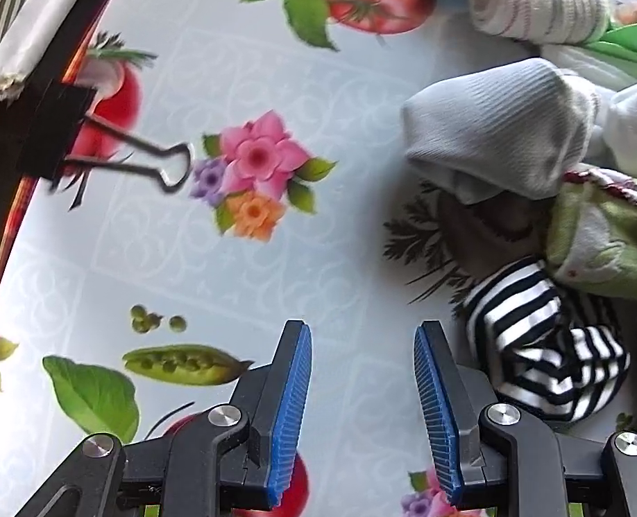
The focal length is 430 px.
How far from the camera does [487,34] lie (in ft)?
0.636

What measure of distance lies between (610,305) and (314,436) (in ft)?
0.510

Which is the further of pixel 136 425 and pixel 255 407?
pixel 136 425

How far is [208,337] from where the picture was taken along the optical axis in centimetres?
17.4

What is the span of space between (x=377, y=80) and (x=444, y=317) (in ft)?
0.374

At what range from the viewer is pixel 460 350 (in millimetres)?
178

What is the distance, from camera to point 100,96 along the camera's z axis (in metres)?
0.180

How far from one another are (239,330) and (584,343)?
148 millimetres

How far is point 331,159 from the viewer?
183 millimetres

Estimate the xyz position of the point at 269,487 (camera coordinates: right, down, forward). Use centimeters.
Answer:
(-1.0, 4.3, 7.1)

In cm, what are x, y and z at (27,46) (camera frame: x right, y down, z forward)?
(-17.9, -12.1, 18.8)

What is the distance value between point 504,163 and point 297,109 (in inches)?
3.68

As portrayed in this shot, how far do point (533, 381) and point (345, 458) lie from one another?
0.087m

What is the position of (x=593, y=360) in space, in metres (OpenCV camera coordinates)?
(0.119, 0.048, 0.156)

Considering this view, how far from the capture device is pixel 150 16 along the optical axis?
0.184 meters

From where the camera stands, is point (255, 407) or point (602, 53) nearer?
point (255, 407)

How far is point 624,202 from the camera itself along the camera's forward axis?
0.471 feet

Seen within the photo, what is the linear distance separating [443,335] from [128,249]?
0.135m

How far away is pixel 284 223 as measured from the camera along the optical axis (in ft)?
0.590

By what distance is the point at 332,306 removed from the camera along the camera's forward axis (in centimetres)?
17.8
